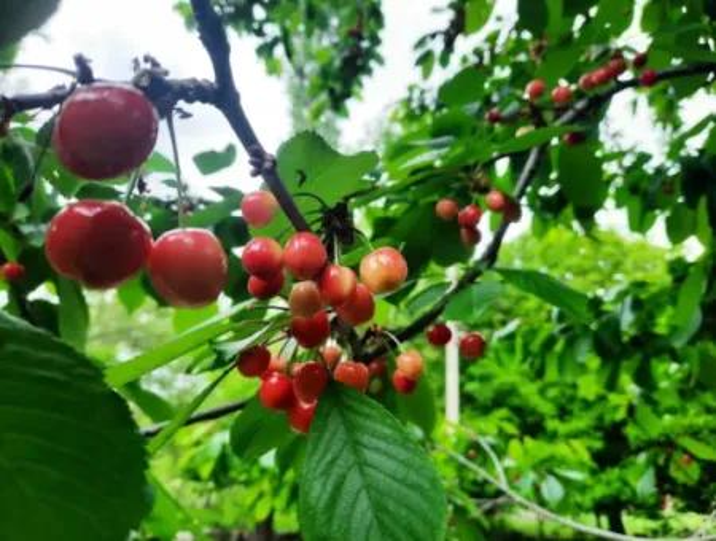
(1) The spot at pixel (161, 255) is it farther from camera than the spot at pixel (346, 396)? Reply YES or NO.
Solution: NO
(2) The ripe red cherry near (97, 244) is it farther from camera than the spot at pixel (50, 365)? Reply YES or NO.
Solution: YES
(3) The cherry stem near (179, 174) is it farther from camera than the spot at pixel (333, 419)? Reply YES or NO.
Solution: NO
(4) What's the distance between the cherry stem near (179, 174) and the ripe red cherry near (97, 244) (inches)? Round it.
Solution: 1
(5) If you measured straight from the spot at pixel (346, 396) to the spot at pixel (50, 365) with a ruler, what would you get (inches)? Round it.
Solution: 5
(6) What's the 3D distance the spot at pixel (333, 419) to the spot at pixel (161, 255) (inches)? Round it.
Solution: 3
